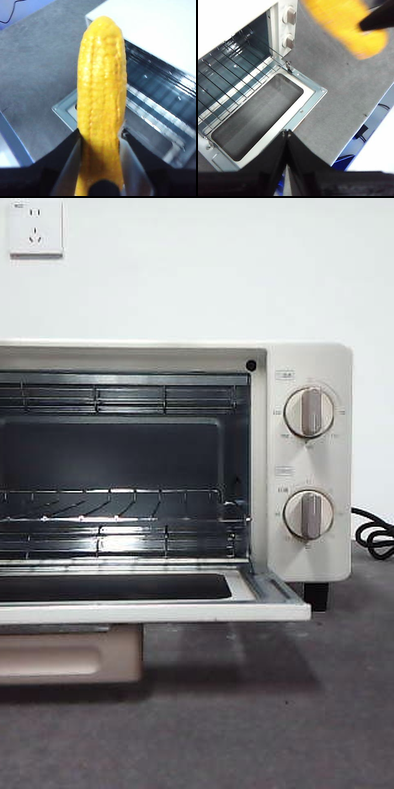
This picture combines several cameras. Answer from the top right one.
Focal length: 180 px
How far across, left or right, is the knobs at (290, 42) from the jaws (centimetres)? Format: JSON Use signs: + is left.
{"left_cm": -0.9}

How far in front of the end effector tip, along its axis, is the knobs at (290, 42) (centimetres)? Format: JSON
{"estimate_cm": 38.0}

